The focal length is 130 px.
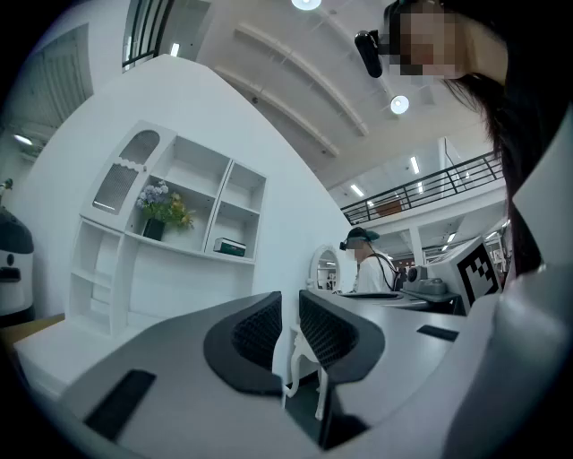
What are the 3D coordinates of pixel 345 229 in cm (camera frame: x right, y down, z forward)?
(93.1, 2.5, 210.4)

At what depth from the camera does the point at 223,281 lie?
0.856 m

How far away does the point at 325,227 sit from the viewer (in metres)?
1.744

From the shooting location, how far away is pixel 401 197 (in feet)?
10.893

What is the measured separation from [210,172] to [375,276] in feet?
4.450

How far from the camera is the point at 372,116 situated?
11.766ft

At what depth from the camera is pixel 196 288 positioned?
2.413 feet

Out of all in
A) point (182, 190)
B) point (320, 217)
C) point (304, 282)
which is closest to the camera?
point (182, 190)

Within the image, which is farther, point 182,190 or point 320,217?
point 320,217

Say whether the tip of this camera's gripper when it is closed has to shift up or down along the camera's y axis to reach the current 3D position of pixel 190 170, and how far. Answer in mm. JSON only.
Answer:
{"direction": "up", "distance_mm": 478}

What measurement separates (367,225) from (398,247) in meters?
2.494

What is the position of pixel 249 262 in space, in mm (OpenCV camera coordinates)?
(-227, 204, 765)

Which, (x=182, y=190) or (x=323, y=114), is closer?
(x=182, y=190)

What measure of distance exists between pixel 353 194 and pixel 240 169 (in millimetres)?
5322

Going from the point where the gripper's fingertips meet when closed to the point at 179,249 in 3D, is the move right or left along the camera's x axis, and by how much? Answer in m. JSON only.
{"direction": "left", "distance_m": 0.540}

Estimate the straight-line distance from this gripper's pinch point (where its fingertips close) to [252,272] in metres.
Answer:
0.736

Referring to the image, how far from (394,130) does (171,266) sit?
22.325 feet

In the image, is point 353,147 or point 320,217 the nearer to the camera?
point 320,217

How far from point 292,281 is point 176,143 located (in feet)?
4.632

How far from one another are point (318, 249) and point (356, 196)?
4.633 m

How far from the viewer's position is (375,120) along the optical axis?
3.700m

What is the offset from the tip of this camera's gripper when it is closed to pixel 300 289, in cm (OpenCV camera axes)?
(11.2, 54.3, 112.7)

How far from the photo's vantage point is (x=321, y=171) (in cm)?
558.5

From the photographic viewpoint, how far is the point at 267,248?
111.9 cm

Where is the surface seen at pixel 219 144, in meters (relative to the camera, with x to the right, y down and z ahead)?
(-0.625, -0.760, 1.052)

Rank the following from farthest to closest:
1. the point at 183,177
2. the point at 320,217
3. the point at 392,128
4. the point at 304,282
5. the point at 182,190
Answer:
the point at 392,128 > the point at 320,217 > the point at 304,282 > the point at 183,177 > the point at 182,190

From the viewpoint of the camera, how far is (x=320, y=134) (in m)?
4.547
